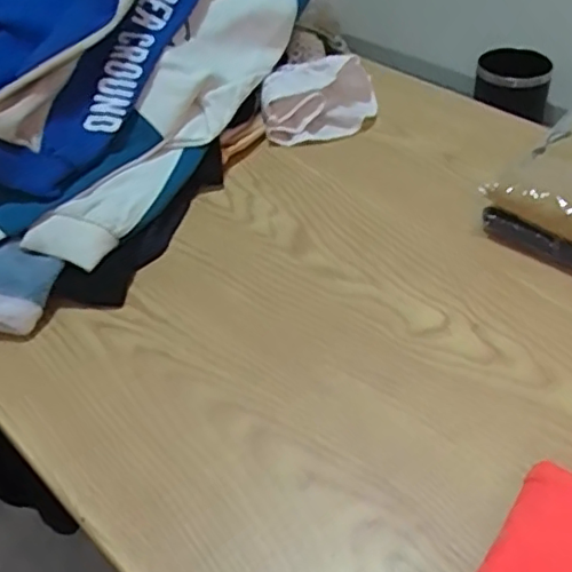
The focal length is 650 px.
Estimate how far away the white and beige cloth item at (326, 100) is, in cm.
70.2
